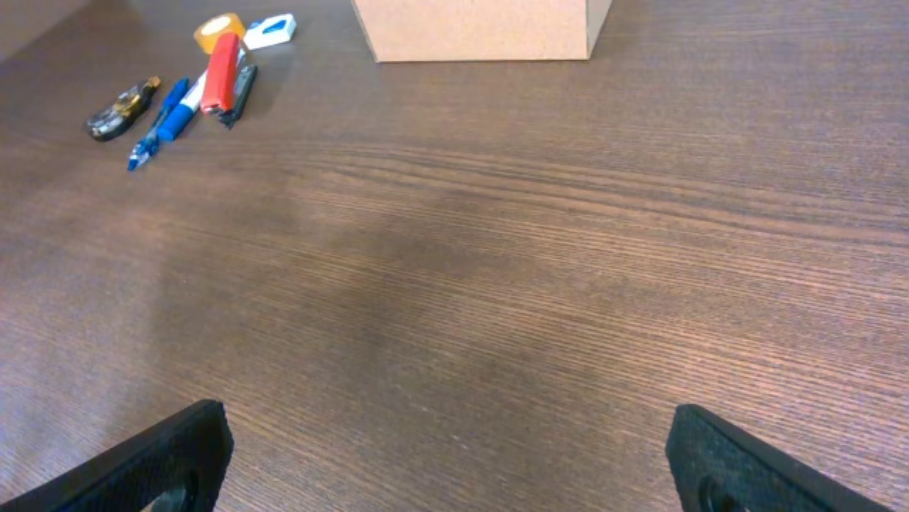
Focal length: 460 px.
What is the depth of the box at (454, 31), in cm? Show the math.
Actual size ≈ 19.6 cm
Opposite edges: (364, 31), (598, 31)
Size in pixels = 598 - 364 = 234 px
Depth = focal length × actual size / size in pixels = 460 × 19.6 / 234 = 38.5 cm
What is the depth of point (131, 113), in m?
0.478
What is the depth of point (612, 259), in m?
0.238
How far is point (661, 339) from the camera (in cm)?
20.8
